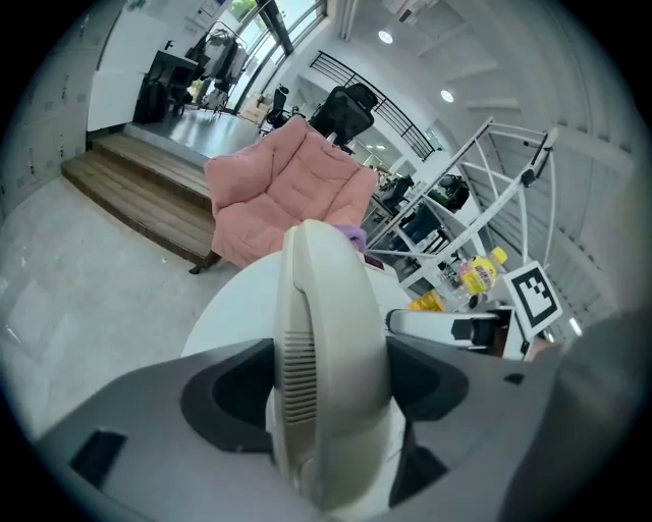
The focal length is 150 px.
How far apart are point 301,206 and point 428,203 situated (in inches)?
41.12

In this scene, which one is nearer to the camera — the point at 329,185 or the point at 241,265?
the point at 241,265

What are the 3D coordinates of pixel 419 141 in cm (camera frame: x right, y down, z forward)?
(366.5, -481.4, 464.9)

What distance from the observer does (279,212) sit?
0.732 metres

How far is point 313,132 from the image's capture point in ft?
2.490

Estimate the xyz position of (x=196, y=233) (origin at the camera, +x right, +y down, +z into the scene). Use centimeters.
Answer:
(-74.2, -15.4, 70.2)

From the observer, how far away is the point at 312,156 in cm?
78.2

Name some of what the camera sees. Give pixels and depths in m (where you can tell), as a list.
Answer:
- pink armchair (289, 188): 0.789 m
- handset (331, 335)

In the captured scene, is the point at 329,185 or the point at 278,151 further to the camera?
the point at 329,185

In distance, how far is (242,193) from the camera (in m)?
0.520

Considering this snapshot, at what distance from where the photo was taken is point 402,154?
5.062 m

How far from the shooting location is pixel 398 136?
4.692m

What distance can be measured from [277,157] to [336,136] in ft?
2.927

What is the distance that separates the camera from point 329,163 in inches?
32.02

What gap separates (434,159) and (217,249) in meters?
7.347

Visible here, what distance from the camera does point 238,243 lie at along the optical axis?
19.17 inches

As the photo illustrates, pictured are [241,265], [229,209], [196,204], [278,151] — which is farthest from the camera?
[196,204]

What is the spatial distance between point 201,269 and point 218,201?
45.7cm
